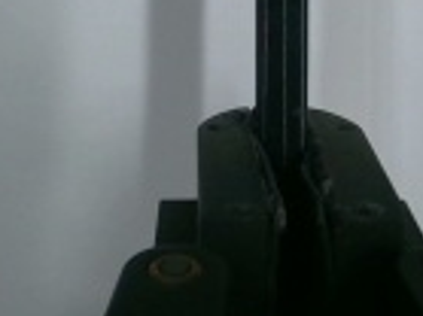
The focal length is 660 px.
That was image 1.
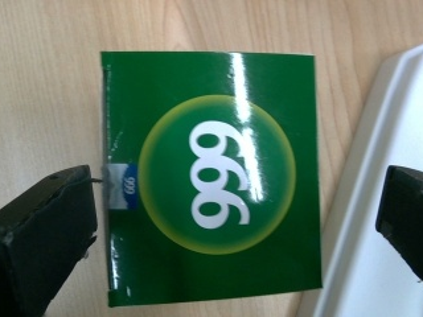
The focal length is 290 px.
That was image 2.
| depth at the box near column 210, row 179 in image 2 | 9.7 cm |
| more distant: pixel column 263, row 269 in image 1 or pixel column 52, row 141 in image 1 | Pixel column 52, row 141 in image 1 |
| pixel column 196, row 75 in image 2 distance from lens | 9.7 cm |
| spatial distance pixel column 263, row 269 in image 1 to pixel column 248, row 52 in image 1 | 20.2 cm |
